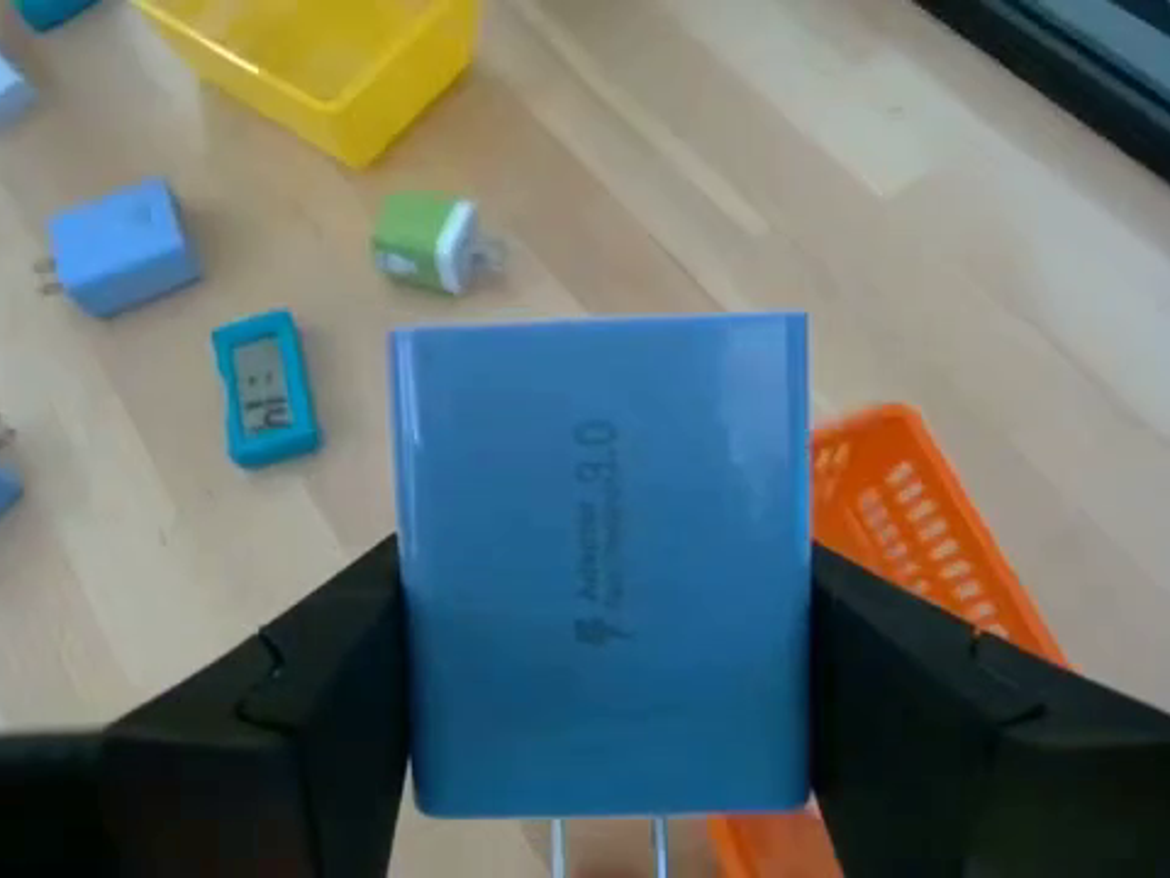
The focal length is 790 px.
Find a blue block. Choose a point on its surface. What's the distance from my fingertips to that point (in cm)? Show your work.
Where the fingertips would meet: pixel (606, 570), depth ~ 10.9 cm
Blue block: pixel (603, 559), depth ~ 8.2 cm
Forward = object depth - fingertip depth = 8.2 - 10.9 = -2.7 cm
Right of the fingertips ~ -0.3 cm
Down from the fingertips ~ -0.6 cm
Distance = sqrt(forward**2 + right**2 + down**2) = sqrt((-2.7)**2 + (-0.3)**2 + (-0.6)**2) = 2.8 cm
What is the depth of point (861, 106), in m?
0.375
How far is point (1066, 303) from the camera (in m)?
0.327
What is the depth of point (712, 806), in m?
0.084
